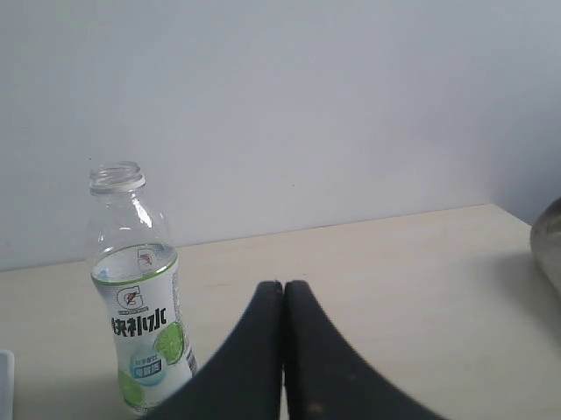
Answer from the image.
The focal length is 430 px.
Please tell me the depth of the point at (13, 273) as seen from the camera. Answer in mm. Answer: From the viewpoint of this photo, the point at (13, 273) is 685 mm away.
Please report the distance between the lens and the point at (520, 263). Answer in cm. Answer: Along the camera's viewing axis, the point at (520, 263) is 58.9 cm out.
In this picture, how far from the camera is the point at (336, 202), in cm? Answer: Relative to the camera, the point at (336, 202) sits at a depth of 73.0 cm.
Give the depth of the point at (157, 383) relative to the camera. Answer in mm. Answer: The camera is separated from the point at (157, 383) by 375 mm.
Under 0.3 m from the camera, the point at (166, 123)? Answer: No
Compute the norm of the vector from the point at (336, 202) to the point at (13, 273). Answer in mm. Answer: The distance from the point at (336, 202) to the point at (13, 273) is 527 mm.
